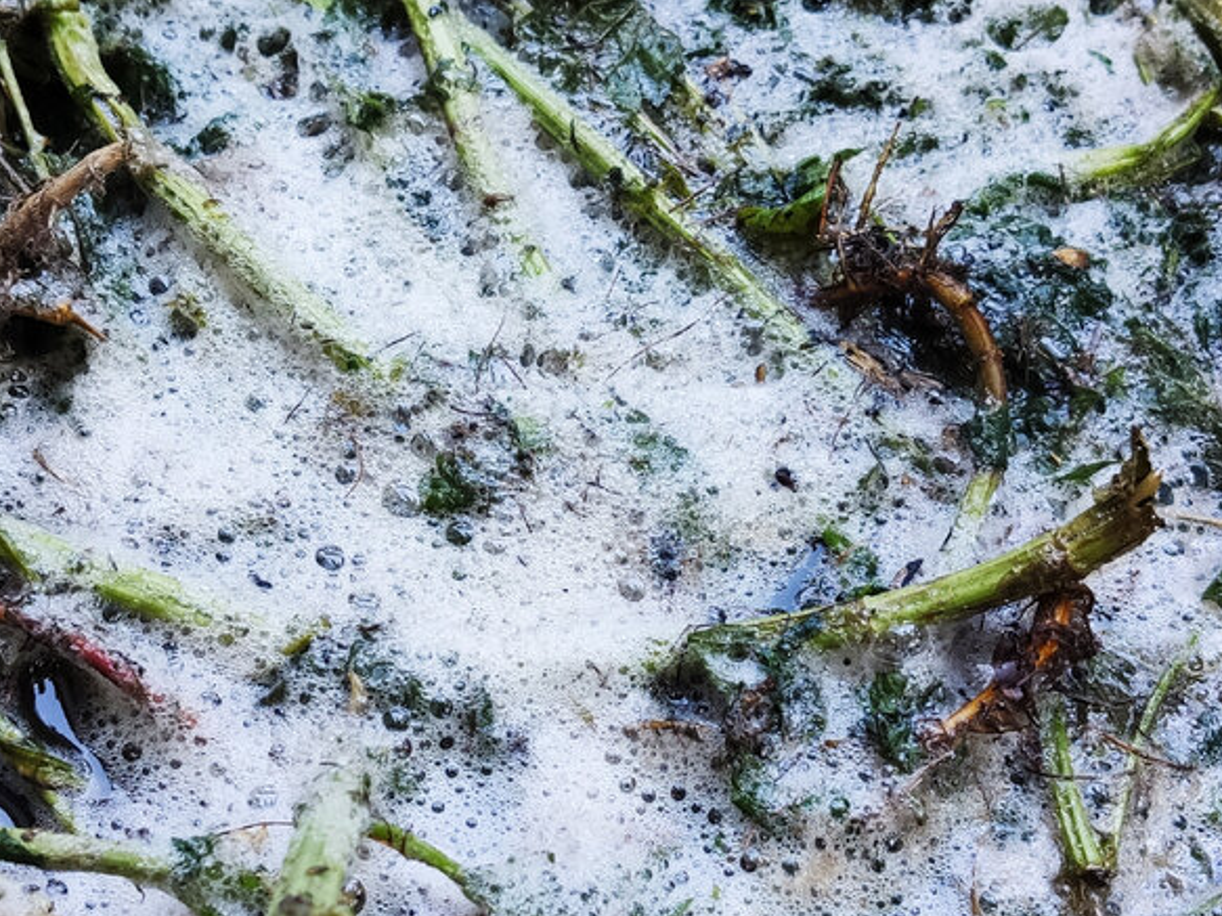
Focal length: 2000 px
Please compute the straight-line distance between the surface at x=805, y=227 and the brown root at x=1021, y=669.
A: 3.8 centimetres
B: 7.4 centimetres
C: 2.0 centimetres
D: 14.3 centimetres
D
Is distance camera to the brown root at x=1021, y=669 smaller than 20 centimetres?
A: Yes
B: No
B
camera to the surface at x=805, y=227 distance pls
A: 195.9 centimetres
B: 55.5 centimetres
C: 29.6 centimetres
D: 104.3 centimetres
B
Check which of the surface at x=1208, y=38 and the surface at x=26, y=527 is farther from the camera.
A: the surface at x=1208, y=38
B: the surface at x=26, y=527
A
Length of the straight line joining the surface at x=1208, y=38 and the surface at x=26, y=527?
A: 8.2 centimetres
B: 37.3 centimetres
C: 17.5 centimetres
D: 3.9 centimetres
B
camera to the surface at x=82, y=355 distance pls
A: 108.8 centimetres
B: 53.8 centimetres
B
